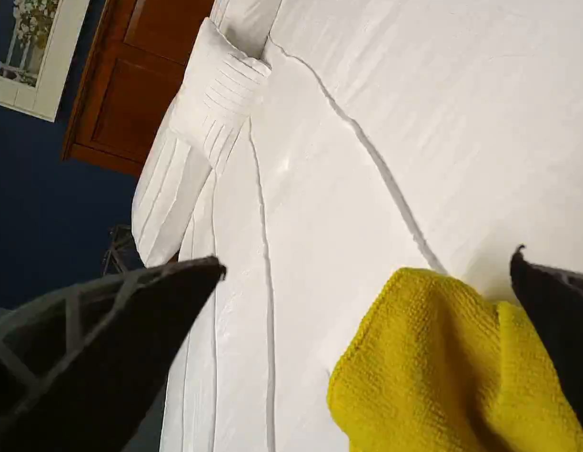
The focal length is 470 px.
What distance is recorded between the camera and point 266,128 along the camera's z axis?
963mm

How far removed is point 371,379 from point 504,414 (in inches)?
2.00

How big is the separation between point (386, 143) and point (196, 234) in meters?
1.08

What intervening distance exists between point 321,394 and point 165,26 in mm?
1930

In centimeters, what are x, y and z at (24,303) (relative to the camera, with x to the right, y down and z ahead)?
(-151.0, 45.2, 270.3)

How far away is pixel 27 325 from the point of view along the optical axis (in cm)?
7.9

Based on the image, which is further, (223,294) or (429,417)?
(223,294)

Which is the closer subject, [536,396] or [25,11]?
[536,396]

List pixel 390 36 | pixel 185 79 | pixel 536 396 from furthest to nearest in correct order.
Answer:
pixel 185 79, pixel 390 36, pixel 536 396

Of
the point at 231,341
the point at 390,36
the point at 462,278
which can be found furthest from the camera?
the point at 231,341

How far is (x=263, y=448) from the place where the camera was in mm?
453

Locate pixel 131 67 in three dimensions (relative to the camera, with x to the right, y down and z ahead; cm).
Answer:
(-72.2, -68.1, 201.8)

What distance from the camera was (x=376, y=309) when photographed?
20.1cm

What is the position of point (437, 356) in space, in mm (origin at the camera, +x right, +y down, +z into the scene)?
(55, 51, 179)

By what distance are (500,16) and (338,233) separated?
243mm

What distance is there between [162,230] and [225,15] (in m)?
0.73

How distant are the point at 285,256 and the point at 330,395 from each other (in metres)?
0.41

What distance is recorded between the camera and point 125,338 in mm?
88

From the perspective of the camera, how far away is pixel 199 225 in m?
1.39

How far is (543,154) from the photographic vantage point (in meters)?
0.21

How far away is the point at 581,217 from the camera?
18.3 cm

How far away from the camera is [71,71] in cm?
207.7

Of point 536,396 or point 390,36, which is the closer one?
point 536,396
